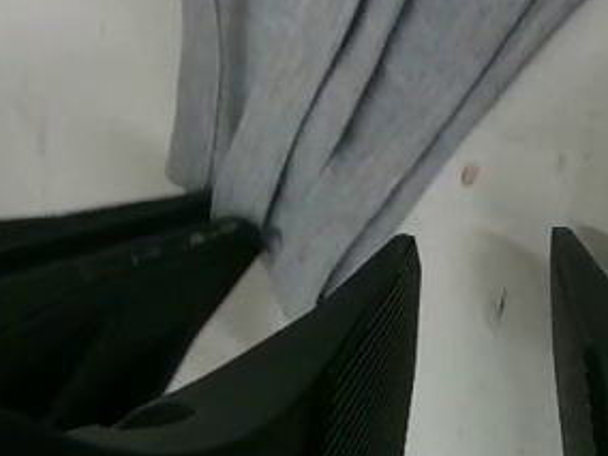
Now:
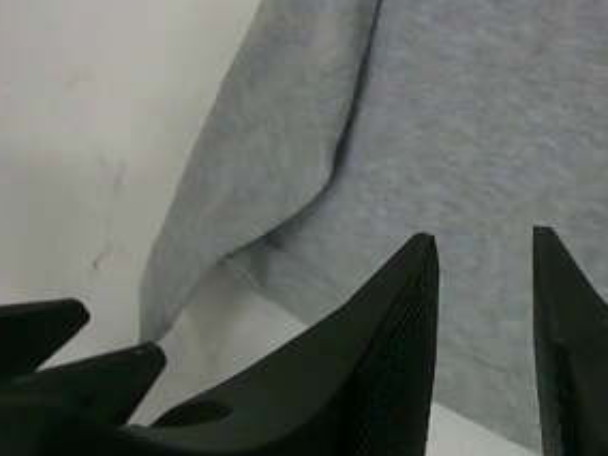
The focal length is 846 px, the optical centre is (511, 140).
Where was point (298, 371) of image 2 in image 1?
on the gripper
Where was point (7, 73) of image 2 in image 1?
out of view
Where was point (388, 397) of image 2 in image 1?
on the gripper
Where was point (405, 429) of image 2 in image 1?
on the gripper
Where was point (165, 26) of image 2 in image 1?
out of view
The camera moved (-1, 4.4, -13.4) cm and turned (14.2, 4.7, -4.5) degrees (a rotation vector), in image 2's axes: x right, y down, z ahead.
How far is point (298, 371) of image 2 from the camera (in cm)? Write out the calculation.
In image 1: it moves with the camera, so can't triangulate
Estimated depth ~ 8.7 cm
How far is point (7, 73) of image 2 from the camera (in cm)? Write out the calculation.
In image 1: out of view, so can't triangulate
Estimated depth ~ 56.5 cm
